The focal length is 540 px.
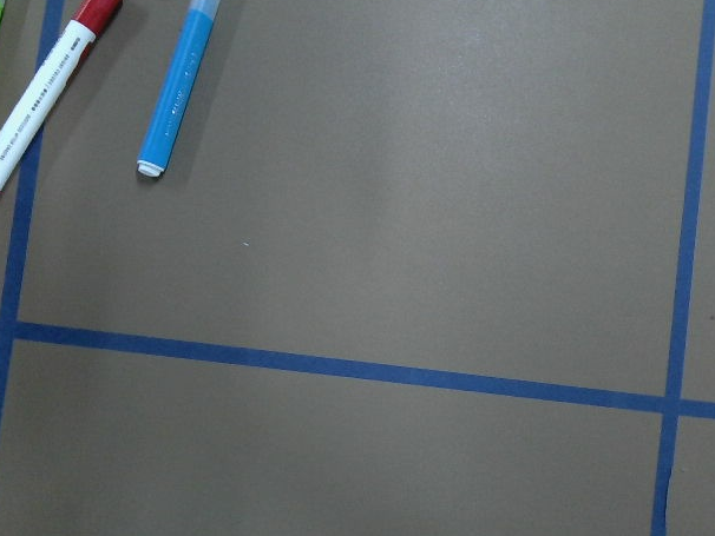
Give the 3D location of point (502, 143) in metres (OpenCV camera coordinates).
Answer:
(0.089, -0.077, 0.332)

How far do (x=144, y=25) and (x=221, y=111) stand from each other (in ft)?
0.224

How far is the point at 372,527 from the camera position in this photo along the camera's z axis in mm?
318

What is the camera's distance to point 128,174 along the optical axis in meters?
0.317

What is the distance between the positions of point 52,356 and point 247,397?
11.2cm

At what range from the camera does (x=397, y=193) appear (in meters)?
0.327

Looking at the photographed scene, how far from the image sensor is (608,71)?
1.110ft

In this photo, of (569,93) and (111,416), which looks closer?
(111,416)

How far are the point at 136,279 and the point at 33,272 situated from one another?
0.057 meters

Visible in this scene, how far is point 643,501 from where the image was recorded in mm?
328

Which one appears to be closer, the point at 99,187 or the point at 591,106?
the point at 99,187

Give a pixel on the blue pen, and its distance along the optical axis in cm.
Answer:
(179, 83), 31.1 cm

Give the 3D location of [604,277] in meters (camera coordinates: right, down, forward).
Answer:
(0.152, 0.006, 0.332)

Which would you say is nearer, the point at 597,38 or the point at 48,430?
the point at 48,430

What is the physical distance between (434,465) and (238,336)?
0.138 m

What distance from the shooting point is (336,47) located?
0.328m

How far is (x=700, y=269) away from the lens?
1.104 ft

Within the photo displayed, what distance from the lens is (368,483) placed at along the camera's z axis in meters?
0.318
